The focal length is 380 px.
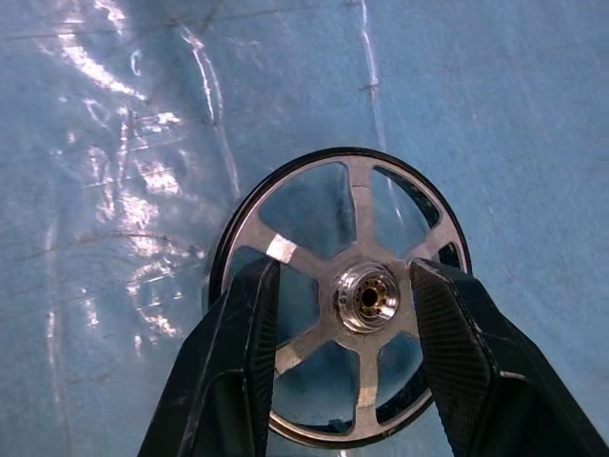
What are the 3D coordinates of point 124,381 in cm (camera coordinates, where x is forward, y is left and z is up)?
(10.5, 4.9, -4.2)

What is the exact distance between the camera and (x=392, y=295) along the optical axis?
0.103 m

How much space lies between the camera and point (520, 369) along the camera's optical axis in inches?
2.40

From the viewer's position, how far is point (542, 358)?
0.064m

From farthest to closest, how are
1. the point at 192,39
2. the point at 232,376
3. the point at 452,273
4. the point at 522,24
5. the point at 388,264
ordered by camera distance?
the point at 522,24
the point at 192,39
the point at 388,264
the point at 452,273
the point at 232,376

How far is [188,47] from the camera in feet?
0.411

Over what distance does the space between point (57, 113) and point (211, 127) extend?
0.147 feet

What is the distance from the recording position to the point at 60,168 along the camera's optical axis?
0.355 feet

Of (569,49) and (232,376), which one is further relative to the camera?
(569,49)

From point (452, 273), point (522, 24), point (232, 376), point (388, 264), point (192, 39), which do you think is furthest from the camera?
point (522, 24)

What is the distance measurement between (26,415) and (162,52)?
0.369 ft

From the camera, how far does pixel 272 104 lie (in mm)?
129

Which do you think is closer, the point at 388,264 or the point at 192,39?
the point at 388,264

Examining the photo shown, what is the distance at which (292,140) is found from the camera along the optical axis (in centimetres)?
12.8

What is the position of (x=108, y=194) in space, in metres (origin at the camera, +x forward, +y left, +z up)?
(0.111, 0.057, 0.011)

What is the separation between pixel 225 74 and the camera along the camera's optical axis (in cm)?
12.7

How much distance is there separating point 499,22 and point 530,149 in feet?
0.196

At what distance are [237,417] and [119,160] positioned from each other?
0.280 feet

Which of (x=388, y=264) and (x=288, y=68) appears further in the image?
(x=288, y=68)

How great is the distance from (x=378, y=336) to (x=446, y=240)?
1.58 inches

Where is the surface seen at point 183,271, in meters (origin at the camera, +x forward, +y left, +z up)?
(0.113, 0.035, -0.012)

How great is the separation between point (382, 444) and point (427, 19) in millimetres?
160

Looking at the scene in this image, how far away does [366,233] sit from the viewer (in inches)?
4.24
